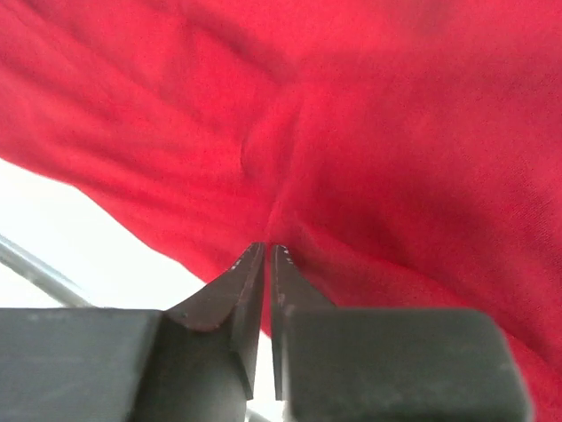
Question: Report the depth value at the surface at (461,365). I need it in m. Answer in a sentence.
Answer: Measured from the camera, the surface at (461,365) is 0.03 meters away.

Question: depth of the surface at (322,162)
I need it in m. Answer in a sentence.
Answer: Looking through the camera, the surface at (322,162) is about 0.15 meters away.

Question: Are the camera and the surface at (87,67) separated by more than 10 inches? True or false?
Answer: False

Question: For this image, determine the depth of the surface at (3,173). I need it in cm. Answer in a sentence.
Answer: Relative to the camera, the surface at (3,173) sits at a depth of 24 centimeters.

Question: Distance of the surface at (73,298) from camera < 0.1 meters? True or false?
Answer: False

